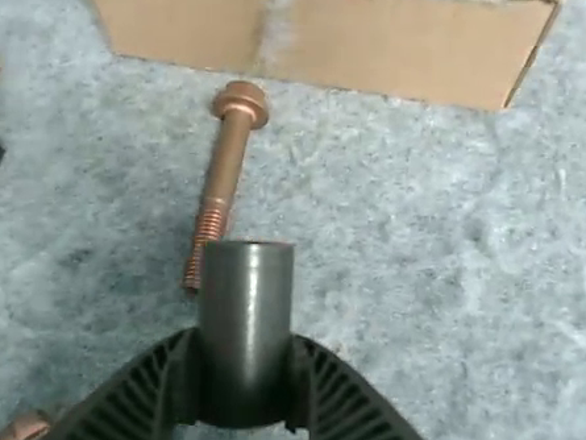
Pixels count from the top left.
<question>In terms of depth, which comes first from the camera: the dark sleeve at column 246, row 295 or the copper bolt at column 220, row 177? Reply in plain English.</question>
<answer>The dark sleeve, it seems.</answer>
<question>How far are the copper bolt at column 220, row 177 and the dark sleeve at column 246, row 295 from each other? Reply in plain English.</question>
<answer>Somewhere around 9.9 centimetres.</answer>
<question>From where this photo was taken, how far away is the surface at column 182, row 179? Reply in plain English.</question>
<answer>Estimated at 20.7 centimetres.</answer>
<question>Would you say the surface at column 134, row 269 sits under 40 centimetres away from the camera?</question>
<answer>yes</answer>
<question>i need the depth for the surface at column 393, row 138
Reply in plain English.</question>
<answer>Roughly 21.4 centimetres from the viewpoint.</answer>
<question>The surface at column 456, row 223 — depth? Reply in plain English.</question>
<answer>Maybe 19.8 centimetres.</answer>
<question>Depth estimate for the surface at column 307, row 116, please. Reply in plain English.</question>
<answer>21.9 centimetres, roughly.</answer>
